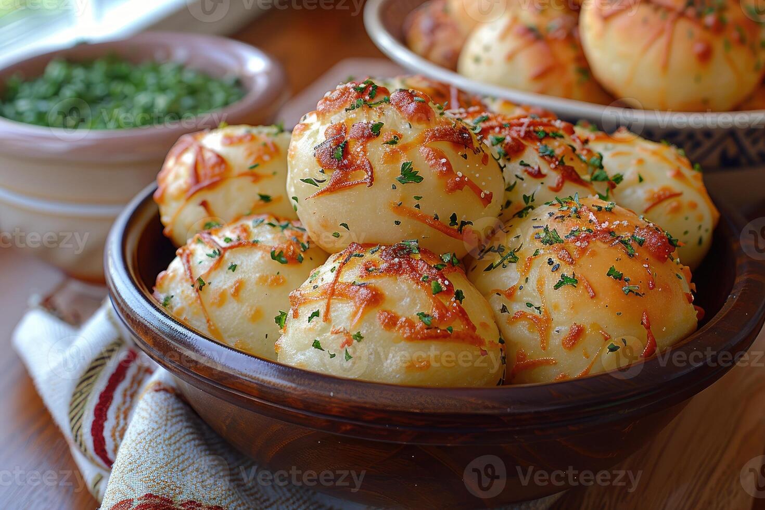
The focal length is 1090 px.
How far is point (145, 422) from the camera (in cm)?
32.9
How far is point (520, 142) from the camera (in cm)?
32.8
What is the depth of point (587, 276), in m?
0.294
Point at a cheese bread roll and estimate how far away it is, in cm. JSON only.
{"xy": [583, 290], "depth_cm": 29.2}
